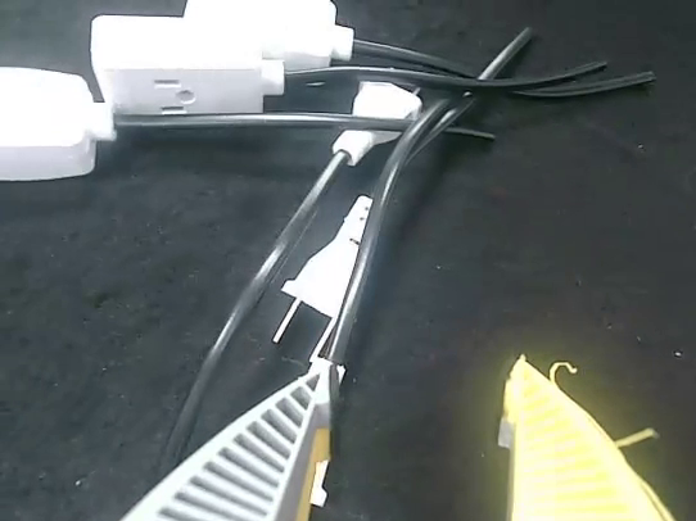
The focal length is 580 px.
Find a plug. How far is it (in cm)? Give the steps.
Position in the image: (53, 122)
Edges: (57, 72), (57, 177)
Size in the image = 177 - 72 = 105 px
True size ≈ 3.2 cm
Distance = focal length · true size / size in the image = 580 · 3.2 / 105 = 17.7 cm
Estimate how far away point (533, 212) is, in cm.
21.4
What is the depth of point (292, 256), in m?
0.19
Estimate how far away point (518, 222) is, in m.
0.21
